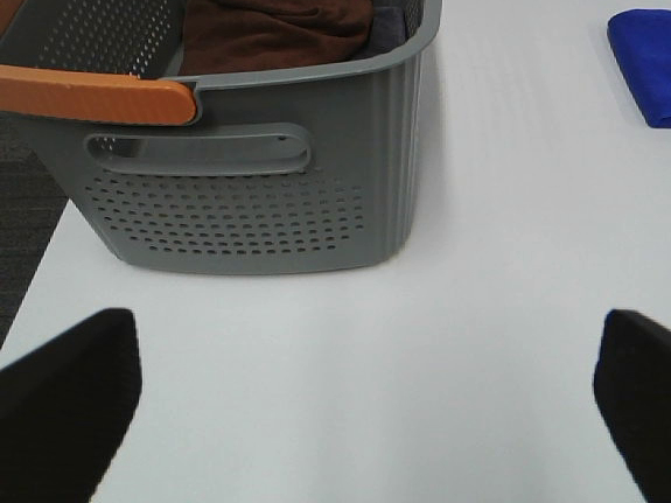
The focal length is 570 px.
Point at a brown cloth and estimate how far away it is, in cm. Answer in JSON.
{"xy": [281, 7], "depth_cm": 51.0}
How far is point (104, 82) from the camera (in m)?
0.261
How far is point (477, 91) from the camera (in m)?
0.528
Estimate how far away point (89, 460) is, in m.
0.101
